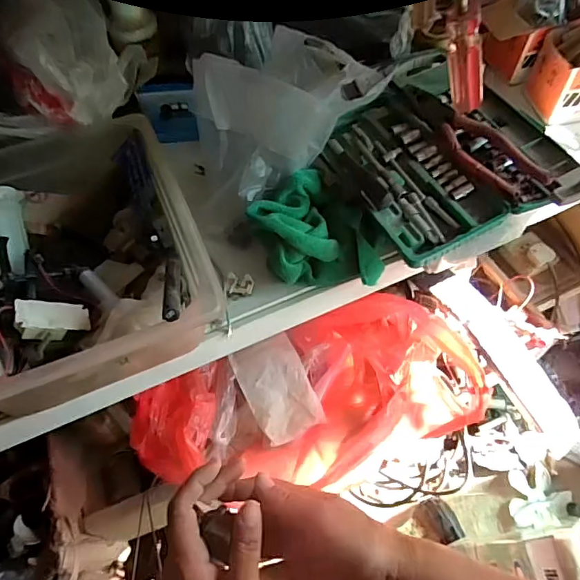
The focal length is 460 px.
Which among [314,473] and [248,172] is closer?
[248,172]

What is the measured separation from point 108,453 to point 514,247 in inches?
35.31

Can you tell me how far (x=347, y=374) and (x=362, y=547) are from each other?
39.7 cm

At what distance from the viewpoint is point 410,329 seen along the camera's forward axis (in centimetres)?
67.5

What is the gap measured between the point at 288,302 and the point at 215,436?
20.0 centimetres

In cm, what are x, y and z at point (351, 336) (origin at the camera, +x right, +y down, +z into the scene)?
(9.6, 7.2, 71.5)

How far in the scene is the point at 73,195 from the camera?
593 millimetres

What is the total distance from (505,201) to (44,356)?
1.577 feet

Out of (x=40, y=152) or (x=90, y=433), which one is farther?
(x=90, y=433)

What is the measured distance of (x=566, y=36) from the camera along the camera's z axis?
632 millimetres

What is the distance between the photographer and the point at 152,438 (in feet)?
1.82

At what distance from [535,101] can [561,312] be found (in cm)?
85.8

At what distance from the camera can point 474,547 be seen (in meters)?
1.06

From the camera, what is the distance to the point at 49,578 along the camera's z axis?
1.898 feet

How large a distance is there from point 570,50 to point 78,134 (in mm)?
647

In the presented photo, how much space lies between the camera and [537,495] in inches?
51.13

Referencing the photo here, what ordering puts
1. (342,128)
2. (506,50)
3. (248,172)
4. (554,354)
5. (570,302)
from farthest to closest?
(554,354)
(570,302)
(506,50)
(342,128)
(248,172)

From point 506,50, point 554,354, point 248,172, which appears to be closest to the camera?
point 248,172

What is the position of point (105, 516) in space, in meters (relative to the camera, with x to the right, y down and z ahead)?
(-0.282, 0.346, 0.706)

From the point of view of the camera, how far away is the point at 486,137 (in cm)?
50.7

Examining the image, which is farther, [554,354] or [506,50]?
[554,354]

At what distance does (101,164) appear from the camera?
57.6 cm

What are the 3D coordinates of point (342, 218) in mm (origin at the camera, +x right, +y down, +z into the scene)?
(60, -83, 534)
